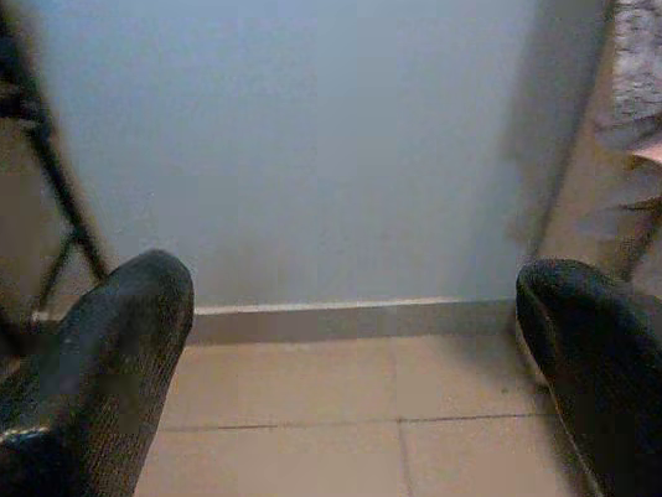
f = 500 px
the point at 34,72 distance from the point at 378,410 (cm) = 73.4
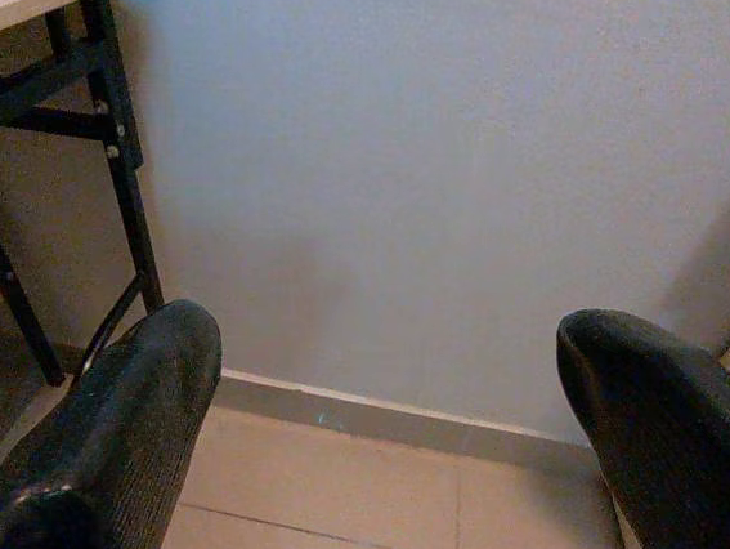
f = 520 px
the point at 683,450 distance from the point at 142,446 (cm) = 7.0
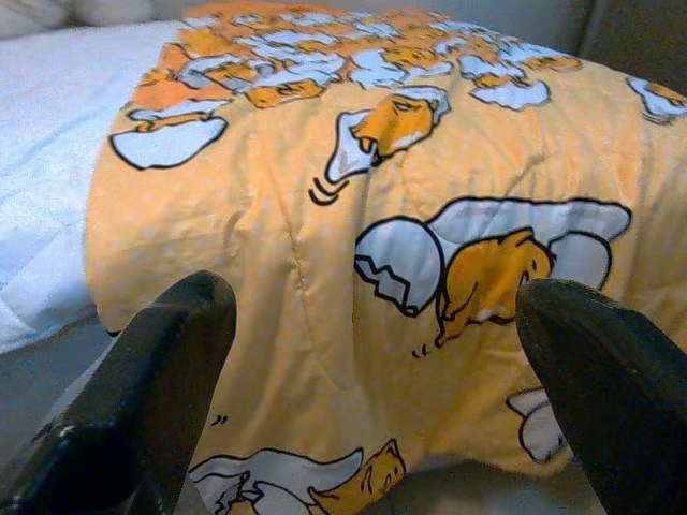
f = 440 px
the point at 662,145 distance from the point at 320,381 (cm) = 48.6
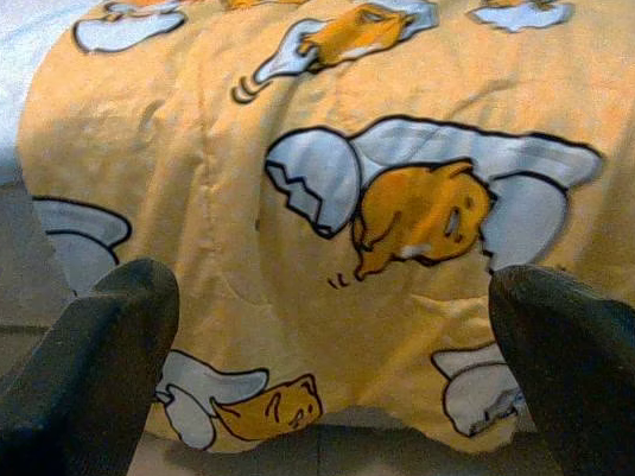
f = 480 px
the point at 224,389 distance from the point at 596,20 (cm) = 58.9
